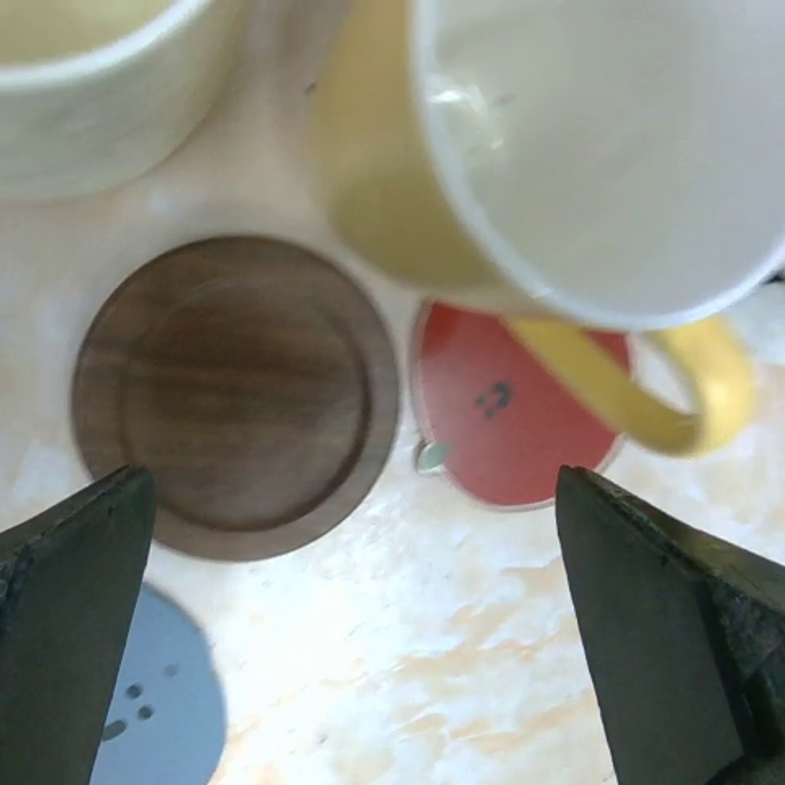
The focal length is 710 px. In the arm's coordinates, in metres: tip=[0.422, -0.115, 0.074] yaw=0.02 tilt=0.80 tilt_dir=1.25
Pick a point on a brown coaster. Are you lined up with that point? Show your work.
Brown coaster: at (236, 368)
Going straight down, the gripper lands at: (292, 440)
Error right in the image ≈ -0.016 m
Error up in the image ≈ 0.021 m
Image right, in the arm's axes = (cos(yaw), sin(yaw)) = (cos(0.02), sin(0.02)) = (1.000, 0.020)
Image up, in the arm's axes = (-sin(yaw), cos(yaw)) = (-0.020, 1.000)
Move = error right × image right + error up × image up = -0.016 × (1.000, 0.020) + 0.021 × (-0.020, 1.000) = (-0.016, 0.021) m
New position = tip + move = (0.422, -0.115) + (-0.016, 0.021) = (0.406, -0.094) m
Distance to move = √((-0.016)² + 0.021²) = 0.026 m
Lined up (within 0.02 m)? 0.026 ≥ 0.02, so no
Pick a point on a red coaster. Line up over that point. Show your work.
Red coaster: at (511, 429)
Going straight down, the gripper lands at: (292, 440)
Error right in the image ≈ 0.073 m
Error up in the image ≈ -0.001 m
Image right, in the arm's axes = (cos(yaw), sin(yaw)) = (cos(0.02), sin(0.02)) = (1.000, 0.020)
Image up, in the arm's axes = (-sin(yaw), cos(yaw)) = (-0.020, 1.000)
Move = error right × image right + error up × image up = 0.073 × (1.000, 0.020) + (-0.001) × (-0.020, 1.000) = (0.073, 0.000) m
New position = tip + move = (0.422, -0.115) + (0.073, 0.000) = (0.495, -0.115) m
Distance to move = √(0.073² + 0.000²) = 0.073 m
Lined up before the move (within 0.02 m)? 0.073 ≥ 0.02, so no
